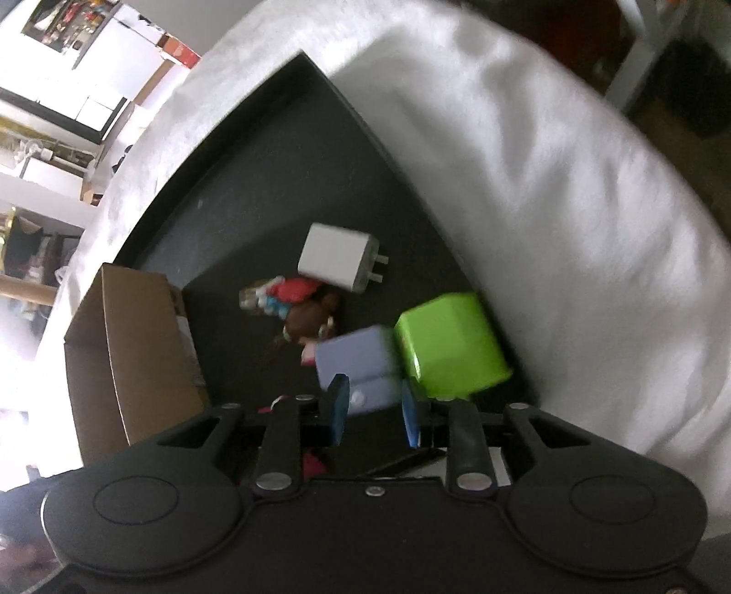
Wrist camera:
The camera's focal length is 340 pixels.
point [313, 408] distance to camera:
9.9 cm.
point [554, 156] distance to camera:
17.4 cm.
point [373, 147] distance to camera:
24.2 cm.
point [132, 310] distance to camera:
23.6 cm.
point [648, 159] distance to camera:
14.8 cm.
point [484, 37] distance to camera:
20.7 cm.
